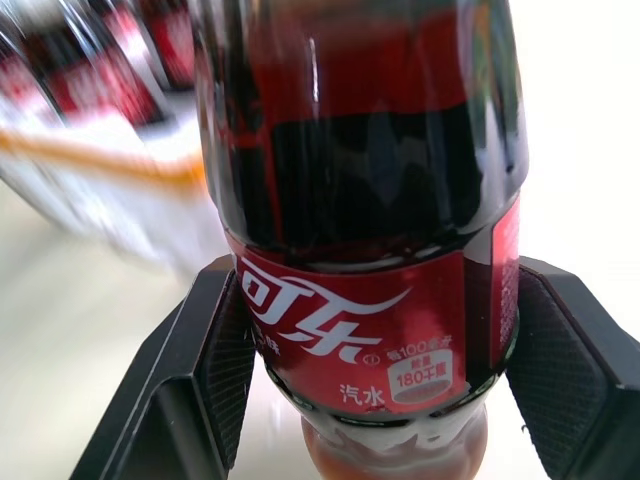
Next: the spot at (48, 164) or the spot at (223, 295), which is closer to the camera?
The spot at (223, 295)
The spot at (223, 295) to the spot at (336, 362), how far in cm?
About 2.3 cm
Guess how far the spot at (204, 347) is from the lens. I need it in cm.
About 6.0 cm
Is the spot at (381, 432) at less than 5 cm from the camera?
No
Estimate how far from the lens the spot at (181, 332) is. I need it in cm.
About 6.3 cm
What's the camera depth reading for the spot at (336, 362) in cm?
About 6.1 cm
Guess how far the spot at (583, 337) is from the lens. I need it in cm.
About 6.0 cm
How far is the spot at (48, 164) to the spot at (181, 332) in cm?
About 17.7 cm
